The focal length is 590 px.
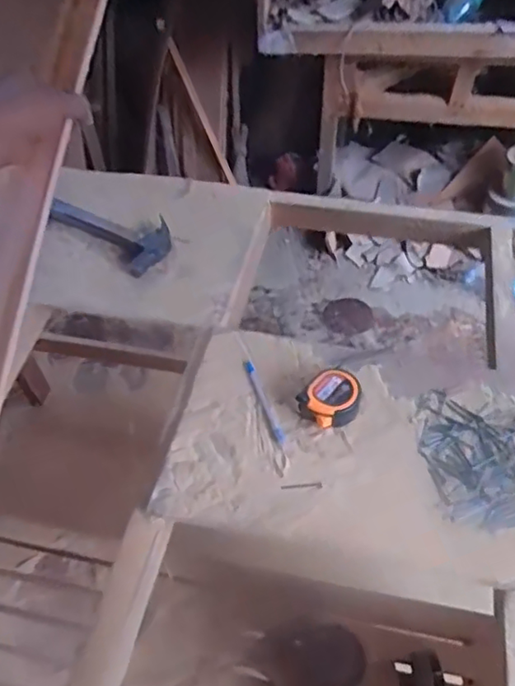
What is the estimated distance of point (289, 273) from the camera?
6.785ft

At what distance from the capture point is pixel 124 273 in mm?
983

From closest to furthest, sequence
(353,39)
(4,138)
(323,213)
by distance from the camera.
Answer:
(4,138) → (323,213) → (353,39)

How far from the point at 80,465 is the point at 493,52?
163.4cm

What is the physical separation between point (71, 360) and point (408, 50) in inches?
50.76

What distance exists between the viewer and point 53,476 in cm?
184.7

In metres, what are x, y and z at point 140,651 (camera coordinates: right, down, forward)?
(-0.195, 0.513, 0.936)

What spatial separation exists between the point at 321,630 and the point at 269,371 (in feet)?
1.442

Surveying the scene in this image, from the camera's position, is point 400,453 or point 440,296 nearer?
point 400,453

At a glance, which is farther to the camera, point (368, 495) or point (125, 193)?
point (125, 193)

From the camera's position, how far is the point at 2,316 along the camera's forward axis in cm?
60.8

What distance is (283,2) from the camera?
1.641 metres

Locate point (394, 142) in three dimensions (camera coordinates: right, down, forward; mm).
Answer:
(502, -730, 2239)

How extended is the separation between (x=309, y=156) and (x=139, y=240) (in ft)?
5.276

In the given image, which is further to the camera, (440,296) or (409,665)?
(440,296)

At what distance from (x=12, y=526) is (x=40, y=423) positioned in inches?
33.13

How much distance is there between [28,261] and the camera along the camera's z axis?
626mm

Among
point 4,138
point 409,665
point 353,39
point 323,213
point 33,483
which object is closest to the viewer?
point 4,138

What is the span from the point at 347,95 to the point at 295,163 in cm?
64.7

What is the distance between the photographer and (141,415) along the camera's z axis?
1.840m

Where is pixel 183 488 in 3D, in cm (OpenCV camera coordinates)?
(-9.1, 18.0, 70.9)

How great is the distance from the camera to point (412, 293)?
2050 millimetres

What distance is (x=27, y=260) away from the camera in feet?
2.054
